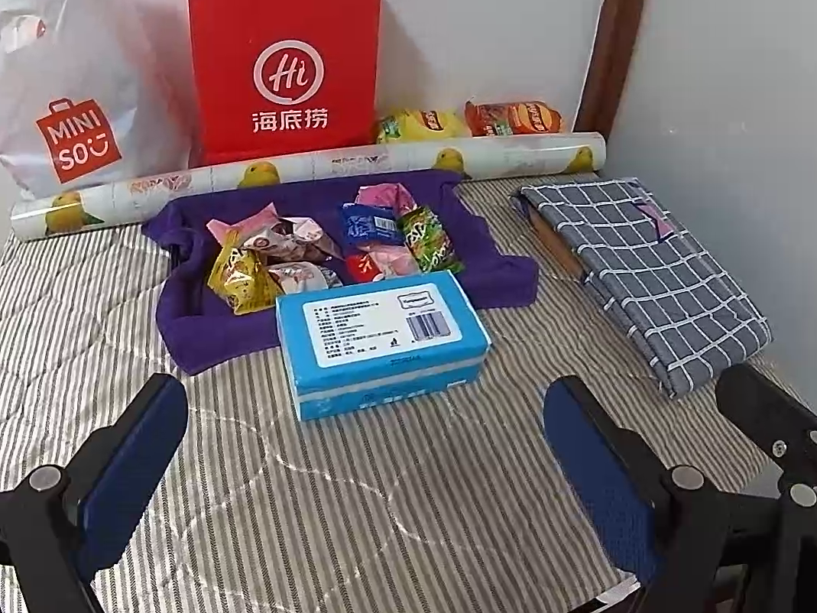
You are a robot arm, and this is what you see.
Suppose a half-photo thumbnail must include the part of the yellow chip bag at (x=240, y=275). Which half, right or left, should it show? Format: JSON
=> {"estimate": "left"}
If the camera swivels sideways, in which direction, right or left, does the yellow chip bag at (x=240, y=275) get centred before it is lost? Format: JSON
=> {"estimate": "left"}
